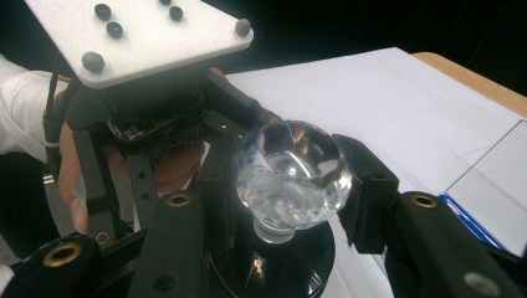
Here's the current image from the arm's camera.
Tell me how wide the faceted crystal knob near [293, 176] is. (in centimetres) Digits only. 3.4
